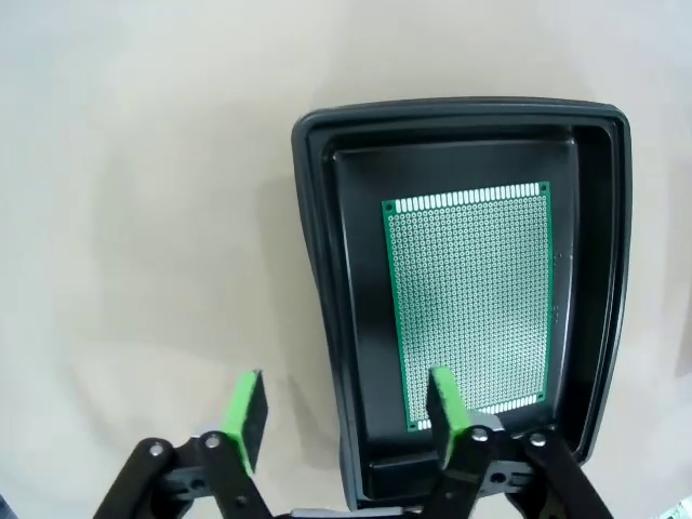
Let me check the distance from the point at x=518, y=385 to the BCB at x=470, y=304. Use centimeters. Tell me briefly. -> About 6.1 cm, straight-line.
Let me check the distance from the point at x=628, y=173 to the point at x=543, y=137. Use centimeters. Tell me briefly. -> About 4.4 cm, straight-line.
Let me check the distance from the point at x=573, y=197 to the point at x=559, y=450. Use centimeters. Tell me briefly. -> About 12.6 cm, straight-line.
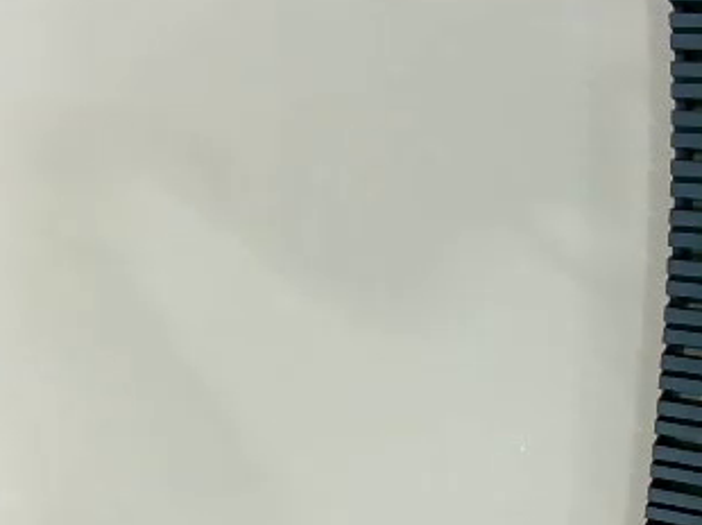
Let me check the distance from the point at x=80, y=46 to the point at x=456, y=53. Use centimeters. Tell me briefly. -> About 22.1 cm, straight-line.
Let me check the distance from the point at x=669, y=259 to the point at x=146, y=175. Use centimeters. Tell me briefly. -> About 25.9 cm, straight-line.
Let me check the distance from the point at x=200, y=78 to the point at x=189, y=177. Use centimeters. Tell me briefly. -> About 4.8 cm, straight-line.
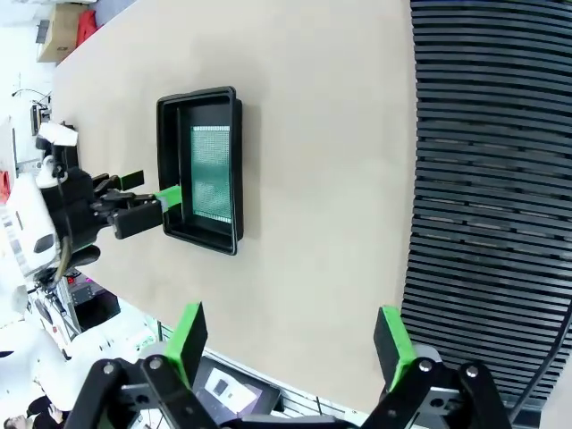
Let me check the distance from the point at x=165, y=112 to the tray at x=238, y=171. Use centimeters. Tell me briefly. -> About 14.2 cm, straight-line.
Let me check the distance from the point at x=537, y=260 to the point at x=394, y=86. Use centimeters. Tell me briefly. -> About 19.2 cm, straight-line.
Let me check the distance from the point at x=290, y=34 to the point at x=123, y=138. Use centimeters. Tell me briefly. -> About 36.0 cm, straight-line.
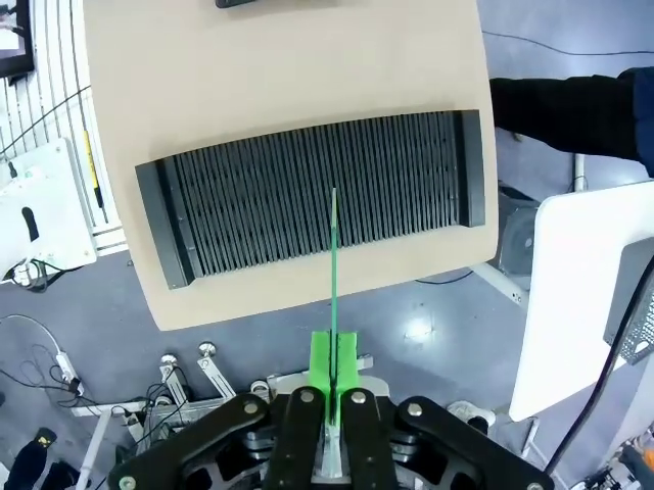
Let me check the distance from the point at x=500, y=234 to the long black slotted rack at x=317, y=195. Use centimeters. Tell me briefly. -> About 90.2 cm, straight-line.
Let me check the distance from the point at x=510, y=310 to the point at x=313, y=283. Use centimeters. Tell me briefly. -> About 166.5 cm, straight-line.
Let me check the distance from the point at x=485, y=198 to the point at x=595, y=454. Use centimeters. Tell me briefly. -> About 394.5 cm, straight-line.
